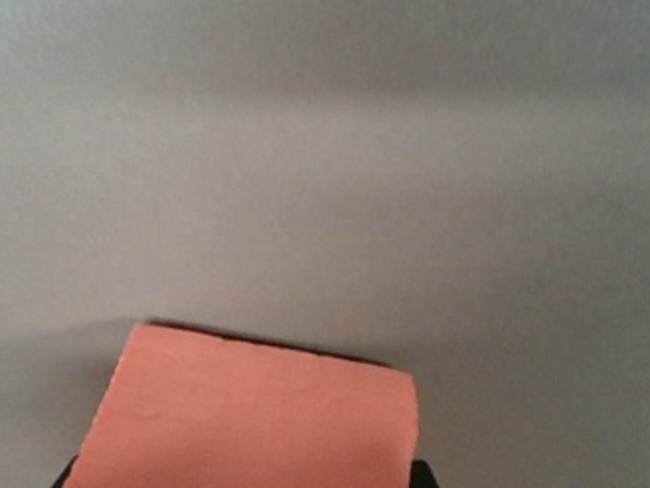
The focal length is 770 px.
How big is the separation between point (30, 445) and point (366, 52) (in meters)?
0.121

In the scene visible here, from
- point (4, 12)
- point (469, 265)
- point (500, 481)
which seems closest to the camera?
point (4, 12)

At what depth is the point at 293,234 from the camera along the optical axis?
164 millimetres

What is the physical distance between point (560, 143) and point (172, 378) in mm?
92

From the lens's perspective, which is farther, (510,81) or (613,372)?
(613,372)

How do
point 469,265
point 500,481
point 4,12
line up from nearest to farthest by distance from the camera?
point 4,12 < point 469,265 < point 500,481

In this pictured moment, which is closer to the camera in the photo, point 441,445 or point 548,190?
point 548,190

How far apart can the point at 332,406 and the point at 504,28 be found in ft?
0.265

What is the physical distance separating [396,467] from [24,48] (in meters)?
0.107

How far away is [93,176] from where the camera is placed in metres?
0.158

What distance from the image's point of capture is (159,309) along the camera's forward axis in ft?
0.557

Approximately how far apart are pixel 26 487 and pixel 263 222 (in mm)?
92

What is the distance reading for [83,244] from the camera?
6.43 inches

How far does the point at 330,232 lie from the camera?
16.4 cm

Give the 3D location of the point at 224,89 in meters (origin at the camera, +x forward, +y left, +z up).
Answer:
(0.152, 0.020, 0.031)

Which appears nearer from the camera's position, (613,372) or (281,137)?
(281,137)

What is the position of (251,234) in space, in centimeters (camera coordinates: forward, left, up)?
(16.4, 1.6, 0.2)

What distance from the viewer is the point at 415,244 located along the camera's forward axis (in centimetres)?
16.6

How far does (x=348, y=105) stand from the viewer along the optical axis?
0.154 m

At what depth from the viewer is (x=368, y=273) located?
0.168 meters

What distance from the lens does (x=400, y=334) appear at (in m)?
0.174

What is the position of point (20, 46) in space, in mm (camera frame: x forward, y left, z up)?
(147, 60, 39)
